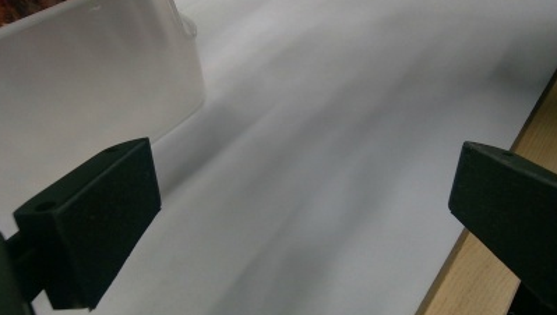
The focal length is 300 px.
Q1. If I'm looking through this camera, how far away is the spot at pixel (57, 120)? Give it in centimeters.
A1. 13.4

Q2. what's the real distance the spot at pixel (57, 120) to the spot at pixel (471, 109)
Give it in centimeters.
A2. 22.9

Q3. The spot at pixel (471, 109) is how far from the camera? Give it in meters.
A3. 0.191

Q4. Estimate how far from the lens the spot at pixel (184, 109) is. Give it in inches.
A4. 7.7

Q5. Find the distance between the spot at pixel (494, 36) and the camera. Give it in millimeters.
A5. 233

